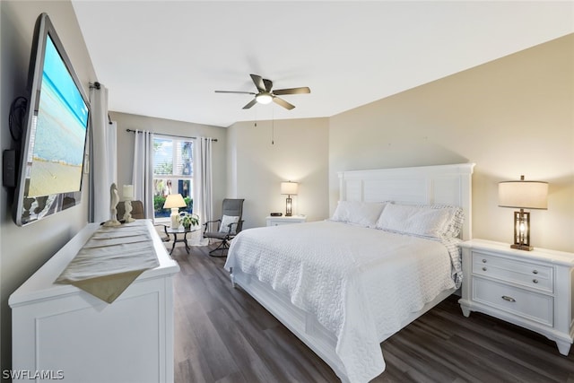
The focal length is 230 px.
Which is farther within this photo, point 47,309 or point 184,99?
point 184,99

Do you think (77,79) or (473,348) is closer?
(77,79)

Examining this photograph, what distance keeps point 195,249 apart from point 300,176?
8.75ft

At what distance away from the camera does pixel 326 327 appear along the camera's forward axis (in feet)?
5.38

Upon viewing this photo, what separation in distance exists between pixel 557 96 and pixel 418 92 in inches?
53.5

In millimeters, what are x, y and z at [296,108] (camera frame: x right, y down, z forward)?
(167, -1479, 4094)

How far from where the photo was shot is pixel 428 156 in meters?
3.17

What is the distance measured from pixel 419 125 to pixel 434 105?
29cm

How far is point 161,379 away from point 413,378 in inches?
63.2

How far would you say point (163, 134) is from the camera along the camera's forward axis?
478 cm

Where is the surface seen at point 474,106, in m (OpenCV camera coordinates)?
(2.22, -1.00, 2.72)

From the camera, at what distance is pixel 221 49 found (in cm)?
231

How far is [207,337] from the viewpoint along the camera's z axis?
203 centimetres

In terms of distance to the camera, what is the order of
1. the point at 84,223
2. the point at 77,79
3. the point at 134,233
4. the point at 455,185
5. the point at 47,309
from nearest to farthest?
the point at 47,309
the point at 77,79
the point at 134,233
the point at 84,223
the point at 455,185

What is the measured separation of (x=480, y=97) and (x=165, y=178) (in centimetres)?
540

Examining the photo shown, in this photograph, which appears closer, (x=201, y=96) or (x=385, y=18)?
(x=385, y=18)

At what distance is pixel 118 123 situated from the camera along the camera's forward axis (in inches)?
171

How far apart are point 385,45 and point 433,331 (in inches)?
108

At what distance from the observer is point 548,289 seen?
1907 millimetres

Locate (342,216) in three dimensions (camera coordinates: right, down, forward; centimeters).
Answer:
(87, 40, 365)

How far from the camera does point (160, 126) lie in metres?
4.77

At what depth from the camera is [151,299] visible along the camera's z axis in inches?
38.4

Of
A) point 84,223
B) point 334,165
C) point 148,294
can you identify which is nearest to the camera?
point 148,294
